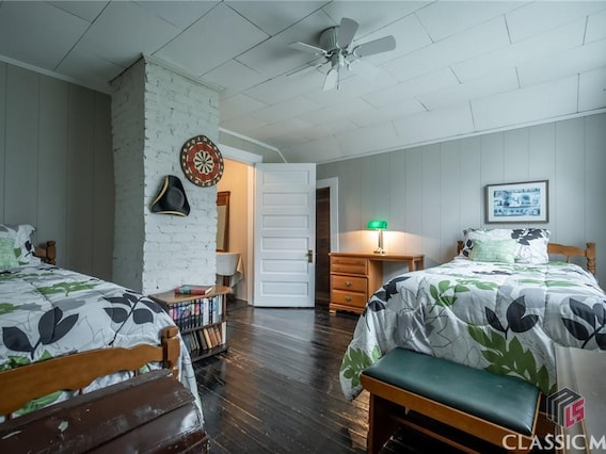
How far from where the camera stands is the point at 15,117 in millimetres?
2404

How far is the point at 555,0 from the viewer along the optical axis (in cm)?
191

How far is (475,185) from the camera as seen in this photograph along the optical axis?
357 cm

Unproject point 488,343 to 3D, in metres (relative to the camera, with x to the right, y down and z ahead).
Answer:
(0.96, 0.61, 1.55)

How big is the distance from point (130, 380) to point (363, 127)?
3835 mm

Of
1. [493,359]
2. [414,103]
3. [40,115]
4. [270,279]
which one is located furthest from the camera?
[270,279]

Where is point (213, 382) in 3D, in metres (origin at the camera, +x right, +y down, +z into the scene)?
(-0.65, 1.13, 2.10)

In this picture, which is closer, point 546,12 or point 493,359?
point 493,359

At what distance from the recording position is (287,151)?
4903mm

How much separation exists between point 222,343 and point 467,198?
324 cm

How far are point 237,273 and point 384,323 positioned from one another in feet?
10.6

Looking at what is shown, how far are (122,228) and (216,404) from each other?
1838mm

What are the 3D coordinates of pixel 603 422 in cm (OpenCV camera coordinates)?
(53, 35, 53)

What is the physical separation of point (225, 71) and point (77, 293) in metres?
2.25

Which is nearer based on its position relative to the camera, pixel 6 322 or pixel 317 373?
pixel 6 322

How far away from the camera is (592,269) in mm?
2865

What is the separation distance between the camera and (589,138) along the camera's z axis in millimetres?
3002

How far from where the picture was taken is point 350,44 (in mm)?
2167

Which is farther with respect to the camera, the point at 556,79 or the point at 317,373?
the point at 556,79

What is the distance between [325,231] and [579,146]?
3142 millimetres

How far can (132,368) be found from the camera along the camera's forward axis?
3.78ft

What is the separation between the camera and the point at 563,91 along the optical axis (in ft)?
9.56

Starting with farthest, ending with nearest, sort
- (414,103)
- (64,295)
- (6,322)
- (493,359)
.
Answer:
(414,103) → (493,359) → (64,295) → (6,322)
